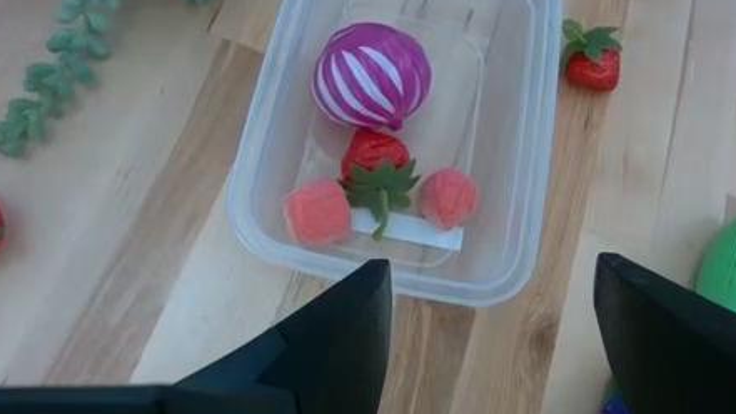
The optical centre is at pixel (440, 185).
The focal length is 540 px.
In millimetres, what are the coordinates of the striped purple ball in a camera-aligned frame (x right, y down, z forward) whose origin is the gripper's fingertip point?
(-38, -67, 115)
